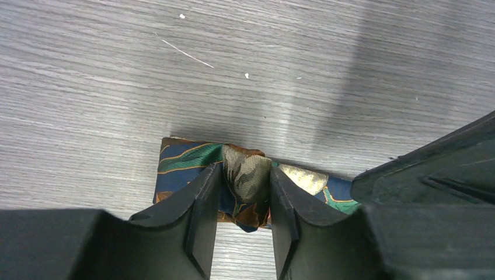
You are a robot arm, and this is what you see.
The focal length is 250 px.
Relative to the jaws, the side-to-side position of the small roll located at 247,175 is 0.3 cm to the right.
